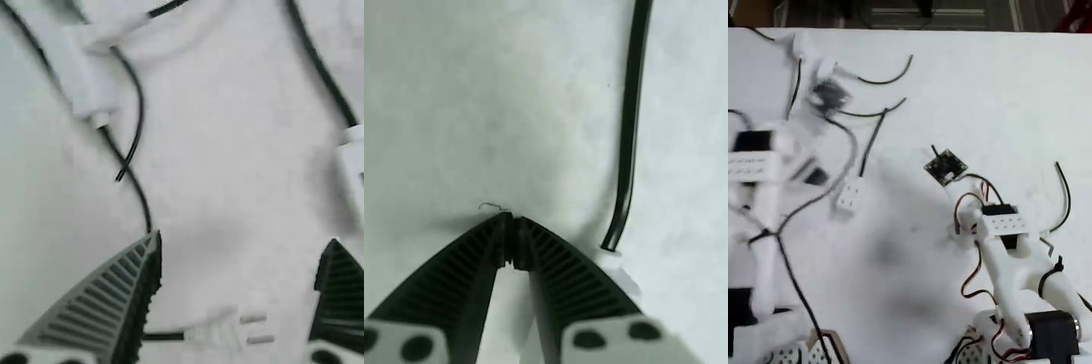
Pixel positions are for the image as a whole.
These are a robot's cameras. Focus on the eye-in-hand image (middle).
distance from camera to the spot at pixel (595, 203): 147 mm
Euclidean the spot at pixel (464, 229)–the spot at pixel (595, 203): 56 mm
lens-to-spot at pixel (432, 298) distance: 88 mm
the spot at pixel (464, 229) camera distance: 141 mm
